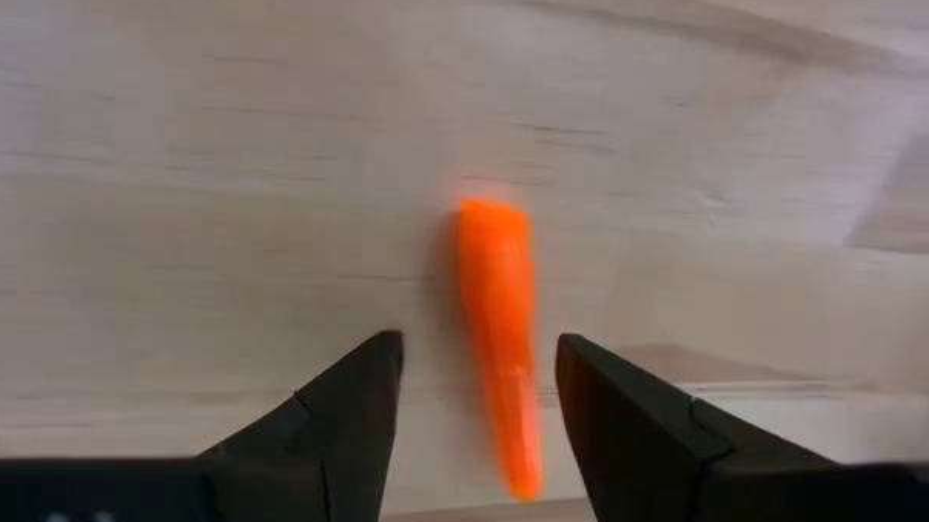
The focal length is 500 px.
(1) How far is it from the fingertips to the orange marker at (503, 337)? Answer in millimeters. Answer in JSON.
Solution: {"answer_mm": 8}
